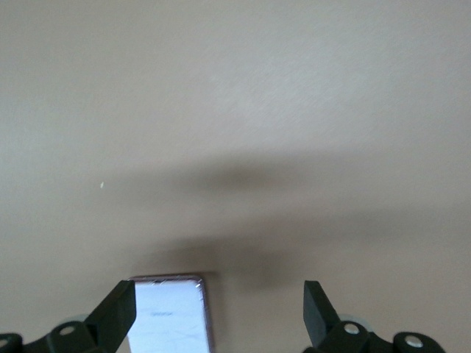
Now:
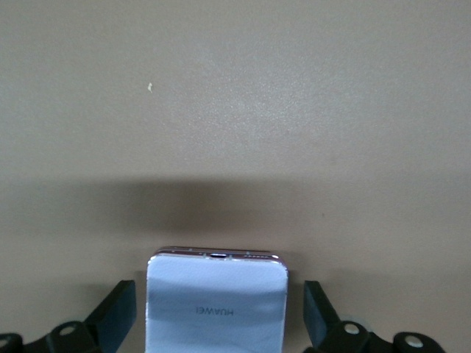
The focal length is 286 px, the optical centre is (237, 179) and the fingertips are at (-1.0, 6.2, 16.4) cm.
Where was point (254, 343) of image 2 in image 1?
[187, 330]
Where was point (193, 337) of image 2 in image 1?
[152, 330]
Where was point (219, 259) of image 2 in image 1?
[158, 284]
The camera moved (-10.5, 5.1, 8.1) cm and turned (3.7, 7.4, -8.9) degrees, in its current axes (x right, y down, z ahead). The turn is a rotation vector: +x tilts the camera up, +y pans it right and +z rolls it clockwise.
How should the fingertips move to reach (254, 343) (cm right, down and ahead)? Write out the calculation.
In image 1: (187, 330)
Lens distortion: small
Corrected for the turn = (187, 330) rotated by (-3.7, -7.4, 8.9) degrees = (119, 347)
Parallax in x = 119 - 254 = -135 px
Pixels from centre = 119 - 237 = -118 px
Depth = (focal length * move right - pixels from centre * move ahead) / parallax = (286 * (-10.5) - (-118) * 8.1) / (-135) = (-3003 - (-955.8)) / (-135) = -2047.2 / (-135) = 15.2 cm
Right of the camera = (x - centre x) * depth / focal length = (254 - 237) * 15.2 / 286 = 0.9 cm
Down from the camera = (y - centre y) * depth / focal length = (343 - 179) * 15.2 / 286 = 8.7 cm
From the fingertips = (right, down, depth) - fingertips = (0.9, 8.7, 15.2) - (-1.0, 6.2, 16.4) = (1.9, 2.5, -1.2) cm
Would the fingertips close on that exact spot? no
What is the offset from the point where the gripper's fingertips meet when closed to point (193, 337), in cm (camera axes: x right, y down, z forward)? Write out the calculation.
In image 1: (152, 330)
Lens distortion: small
Corrected for the turn = (152, 330) rotated by (-3.7, -7.4, 8.9) degrees = (79, 344)
Parallax in x = 79 - 193 = -114 px
Pixels from centre = 79 - 237 = -158 px
Depth = (focal length * move right - pixels from centre * move ahead) / parallax = (286 * (-10.5) - (-158) * 8.1) / (-114) = (-3003 - (-1279.8)) / (-114) = -1723.2 / (-114) = 15.1 cm
Right of the camera = (x - centre x) * depth / focal length = (193 - 237) * 15.1 / 286 = -2.3 cm
Down from the camera = (y - centre y) * depth / focal length = (337 - 179) * 15.1 / 286 = 8.3 cm
From the fingertips = (right, down, depth) - fingertips = (-2.3, 8.3, 15.1) - (-1.0, 6.2, 16.4) = (-1.3, 2.1, -1.3) cm
Would the fingertips close on that exact spot? no
